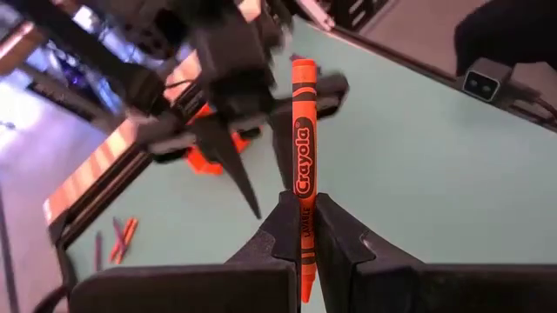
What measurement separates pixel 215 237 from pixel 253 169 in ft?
0.435

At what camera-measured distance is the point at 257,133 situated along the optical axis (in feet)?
0.866

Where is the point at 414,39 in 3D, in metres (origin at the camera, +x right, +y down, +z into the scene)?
(0.677, -0.607, 1.415)

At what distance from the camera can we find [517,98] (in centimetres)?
36.0

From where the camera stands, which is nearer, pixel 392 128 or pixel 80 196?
pixel 392 128

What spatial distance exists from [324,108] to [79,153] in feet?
7.765

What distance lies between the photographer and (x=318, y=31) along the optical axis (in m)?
0.574

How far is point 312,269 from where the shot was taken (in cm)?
9.9

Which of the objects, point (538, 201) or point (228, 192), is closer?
point (538, 201)

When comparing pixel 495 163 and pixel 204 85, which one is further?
pixel 495 163

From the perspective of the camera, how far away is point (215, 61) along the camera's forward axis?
20.5 cm

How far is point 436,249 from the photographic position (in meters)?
0.348

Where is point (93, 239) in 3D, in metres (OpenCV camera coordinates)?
(-0.387, 0.166, 0.576)

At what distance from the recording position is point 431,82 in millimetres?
436

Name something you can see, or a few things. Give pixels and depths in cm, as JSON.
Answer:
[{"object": "crayon", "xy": [303, 165], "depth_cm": 9.6}]

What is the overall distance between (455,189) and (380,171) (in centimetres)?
9.7

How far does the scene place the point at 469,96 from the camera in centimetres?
40.4

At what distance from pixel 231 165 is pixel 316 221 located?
159 millimetres
